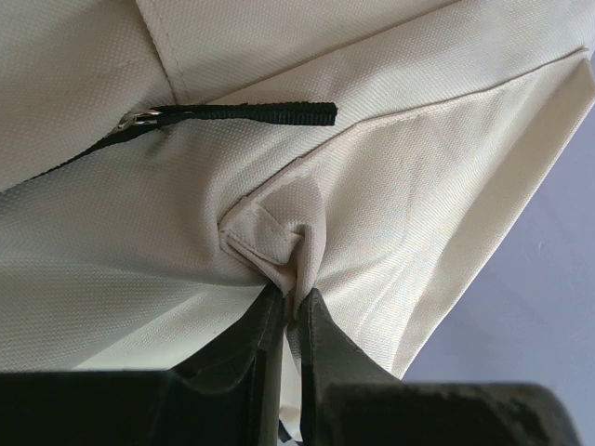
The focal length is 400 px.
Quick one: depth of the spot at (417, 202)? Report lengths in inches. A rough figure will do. 7 in
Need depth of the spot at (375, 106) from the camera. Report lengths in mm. 141 mm
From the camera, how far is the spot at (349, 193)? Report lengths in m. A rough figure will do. 0.15 m
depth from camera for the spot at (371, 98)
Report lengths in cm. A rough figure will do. 14 cm
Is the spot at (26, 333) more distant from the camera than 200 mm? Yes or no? no
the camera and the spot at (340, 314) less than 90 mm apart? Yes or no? no
